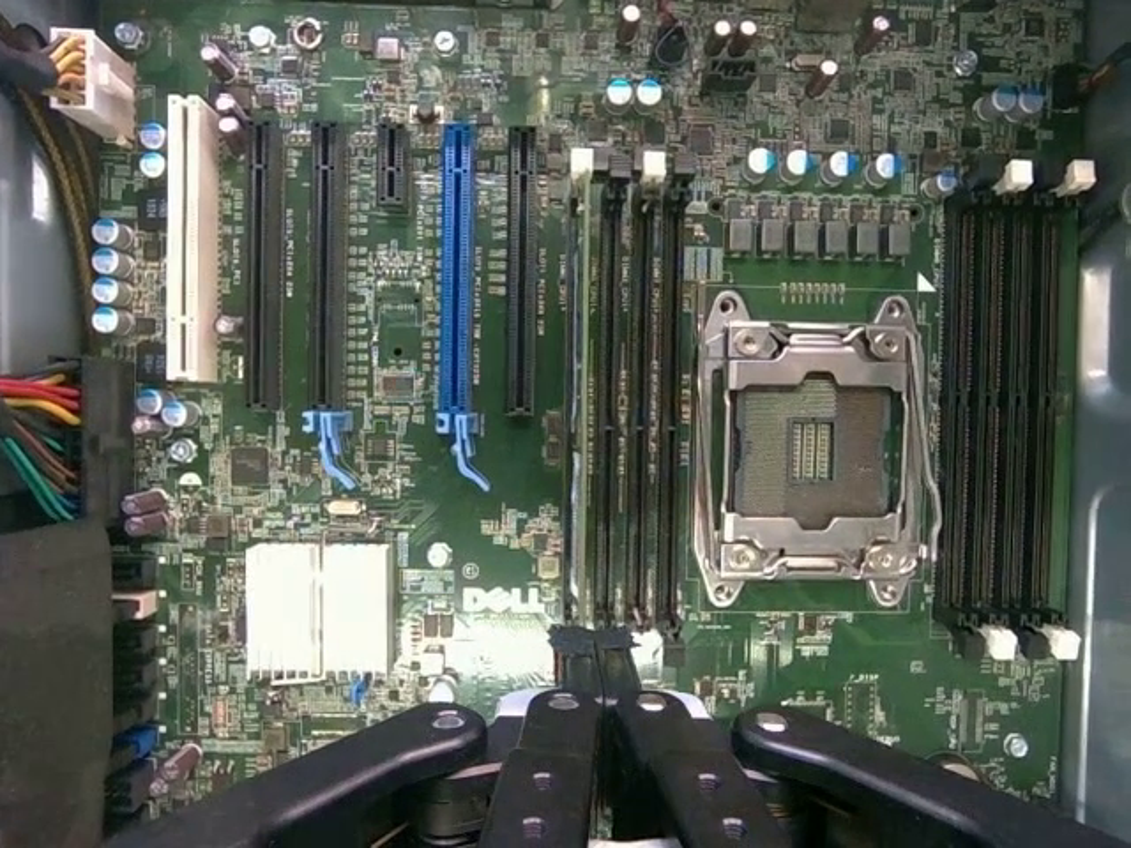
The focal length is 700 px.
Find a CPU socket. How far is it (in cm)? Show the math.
Position in the image: (815, 484)
Endpoints: (816, 577), (818, 323)
Span in the image = √((818 - 816)² + (577 - 323)²) = 254 px
Actual span ≈ 8.3 cm
Distance from the camera = focal length × actual span / span in the image = 700 × 8.3 / 254 = 22.9 cm
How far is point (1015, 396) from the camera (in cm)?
22.8
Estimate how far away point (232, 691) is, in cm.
22.6
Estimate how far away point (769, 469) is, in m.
0.23
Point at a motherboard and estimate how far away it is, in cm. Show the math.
Position in the image: (654, 318)
Endpoints: (136, 405), (1071, 405)
Span in the image = 1071 - 136 = 935 px
Actual span ≈ 30.5 cm
Distance from the camera = focal length × actual span / span in the image = 700 × 30.5 / 935 = 22.8 cm
